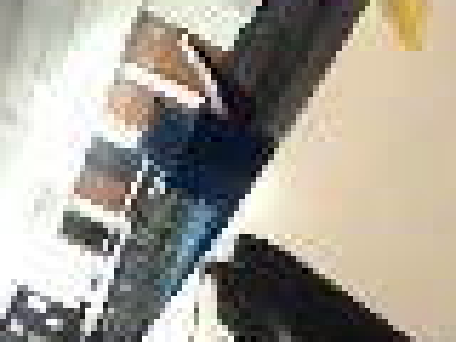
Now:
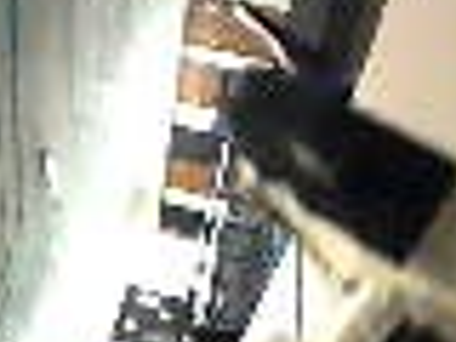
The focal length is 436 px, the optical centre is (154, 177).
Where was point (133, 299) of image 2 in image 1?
[23, 301]
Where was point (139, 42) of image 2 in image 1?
[81, 49]
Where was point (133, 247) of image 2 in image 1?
[32, 250]
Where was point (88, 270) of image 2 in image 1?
out of view
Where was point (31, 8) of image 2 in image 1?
out of view
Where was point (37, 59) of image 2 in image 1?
out of view
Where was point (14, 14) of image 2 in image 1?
out of view
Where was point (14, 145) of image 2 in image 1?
out of view
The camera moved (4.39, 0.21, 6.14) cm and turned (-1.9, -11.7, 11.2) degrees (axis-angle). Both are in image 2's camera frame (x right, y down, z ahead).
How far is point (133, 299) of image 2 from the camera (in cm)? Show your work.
Match in image 1: (23, 301)
Lens distortion: too large to triangulate
Depth by eye ~ 589.6 cm
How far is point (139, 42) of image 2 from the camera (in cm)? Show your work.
Match in image 1: (81, 49)
Lens distortion: small
With the camera's turn undone = (81, 49) rotated by (1.9, 11.7, -11.2) degrees = (145, 44)
Shift in x = 145 - 139 = 6 px, too small to triangulate
Depth by eye ~ 575.3 cm
